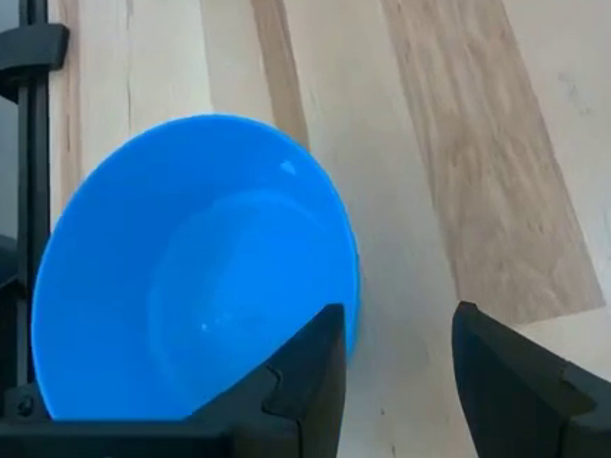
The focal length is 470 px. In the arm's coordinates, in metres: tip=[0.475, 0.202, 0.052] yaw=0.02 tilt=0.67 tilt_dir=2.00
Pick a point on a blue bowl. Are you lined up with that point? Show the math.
Blue bowl: at (201, 256)
Going straight down, the gripper lands at: (435, 332)
Gap right in the picture: about -0.089 m
Gap up in the picture: about 0.030 m
Picture right, in the arm's axes = (cos(yaw), sin(yaw)) = (cos(0.02), sin(0.02)) = (1.000, 0.020)
Picture up, in the arm's axes = (-sin(yaw), cos(yaw)) = (-0.020, 1.000)
Move = gap right * picture right + gap up * picture up = -0.089 * (1.000, 0.020) + 0.030 * (-0.020, 1.000) = (-0.090, 0.028) m
New position = tip + move = (0.475, 0.202) + (-0.090, 0.028) = (0.385, 0.230) m
Length of the move = sqrt((-0.090)^2 + 0.028^2) = 0.094 m
Lined up (within 0.02 m)? 0.094 >= 0.02, so no
